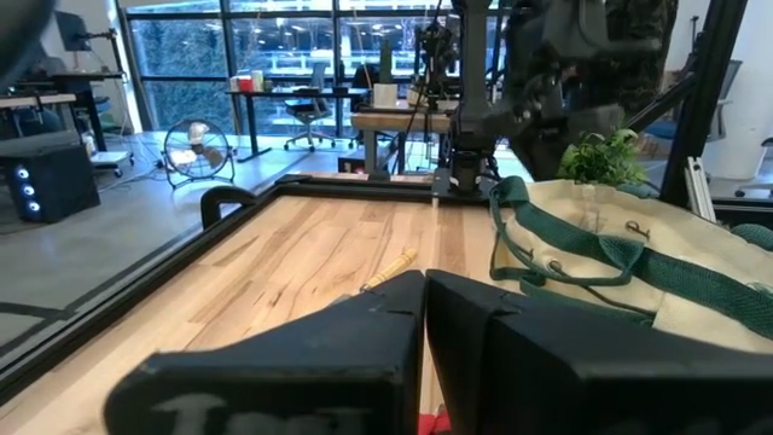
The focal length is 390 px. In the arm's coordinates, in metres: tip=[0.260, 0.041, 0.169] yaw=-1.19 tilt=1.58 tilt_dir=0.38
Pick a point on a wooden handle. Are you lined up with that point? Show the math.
Wooden handle: pixel (406, 259)
Going straight down, the gripper lands: below the image
Error right in the image ≈ 0.012 m
Error up in the image ≈ 0.387 m
Image right, in the arm's axes = (cos(yaw), sin(yaw)) = (cos(-1.19), sin(-1.19)) = (0.372, -0.928)
Image up, in the arm's axes = (-sin(yaw), cos(yaw)) = (0.928, 0.372)
Move = error right × image right + error up × image up = 0.012 × (0.372, -0.928) + 0.387 × (0.928, 0.372) = (0.364, 0.133) m
Target = tip + move = (0.260, 0.041) + (0.364, 0.133) = (0.624, 0.174) m
Length of the move = √(0.364² + 0.133²) = 0.388 m
Lined up (within 0.02 m)? 0.388 ≥ 0.02, so no
